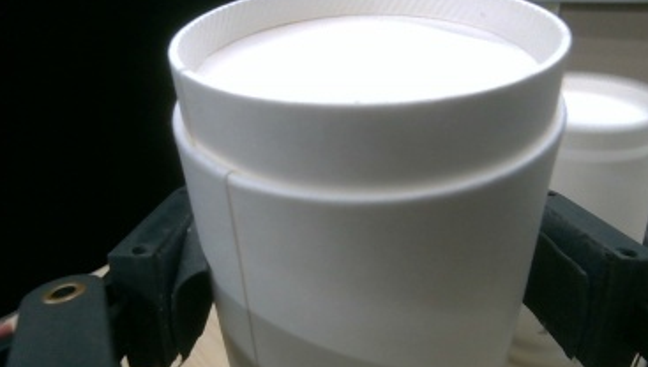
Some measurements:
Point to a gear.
I don't see the gear anywhere in the frame.
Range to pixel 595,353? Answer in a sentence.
It's 7.0 cm away.
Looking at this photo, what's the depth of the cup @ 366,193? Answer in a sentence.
The cup @ 366,193 sits about 4.7 cm away.
